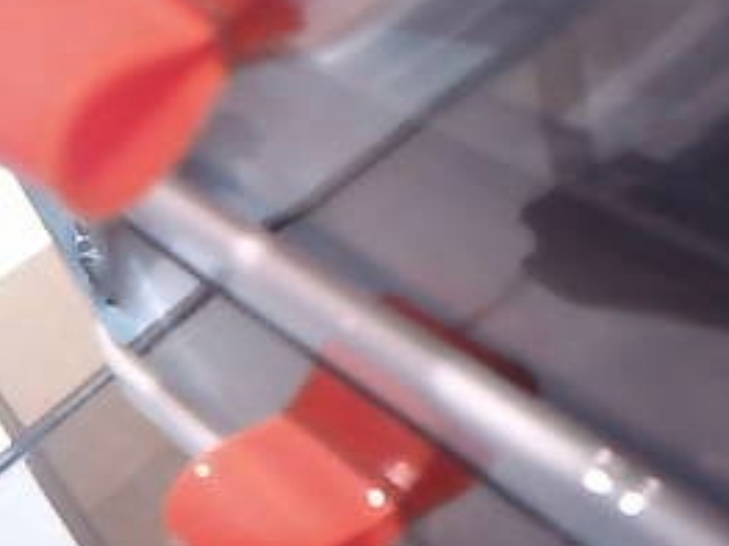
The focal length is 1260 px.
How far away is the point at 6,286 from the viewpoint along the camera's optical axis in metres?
0.255

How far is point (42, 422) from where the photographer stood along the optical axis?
228mm

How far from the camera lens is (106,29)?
0.227 ft

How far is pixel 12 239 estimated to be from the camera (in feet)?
1.343

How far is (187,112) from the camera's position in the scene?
0.072 m

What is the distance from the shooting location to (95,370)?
0.233 m

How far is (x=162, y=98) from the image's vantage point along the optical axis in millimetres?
70

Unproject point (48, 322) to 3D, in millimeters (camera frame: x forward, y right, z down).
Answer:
(245, -62, 10)

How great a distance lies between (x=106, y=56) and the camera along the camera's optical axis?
0.221 feet

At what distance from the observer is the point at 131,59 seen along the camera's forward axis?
68mm
